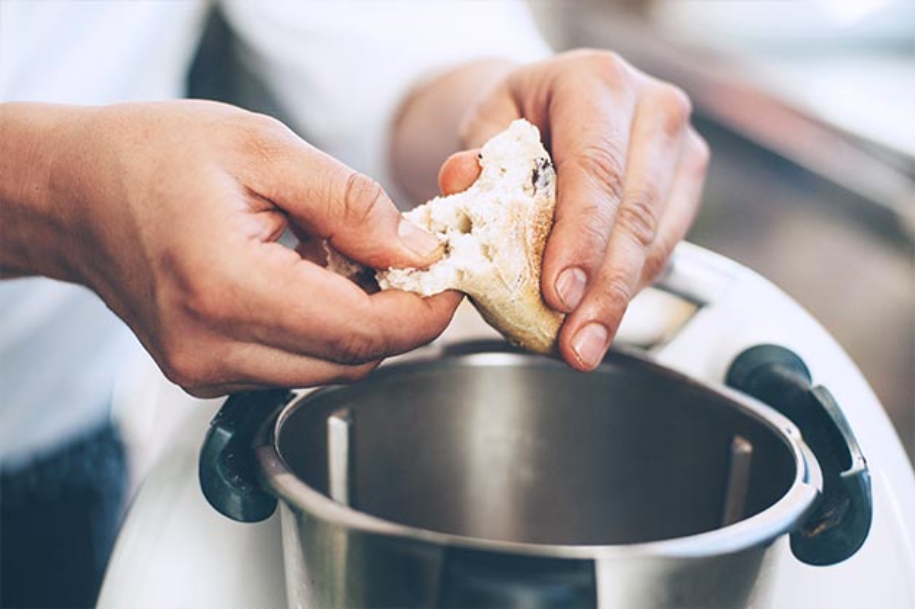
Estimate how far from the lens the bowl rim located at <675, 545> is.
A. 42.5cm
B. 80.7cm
A
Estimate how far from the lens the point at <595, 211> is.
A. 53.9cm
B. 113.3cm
A
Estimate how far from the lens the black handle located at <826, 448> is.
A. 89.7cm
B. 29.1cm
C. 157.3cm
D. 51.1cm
D
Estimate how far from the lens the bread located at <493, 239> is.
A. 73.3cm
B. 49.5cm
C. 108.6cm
B
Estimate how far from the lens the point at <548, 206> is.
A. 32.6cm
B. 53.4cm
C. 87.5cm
B
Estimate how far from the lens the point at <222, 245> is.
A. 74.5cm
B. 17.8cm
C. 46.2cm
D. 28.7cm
C
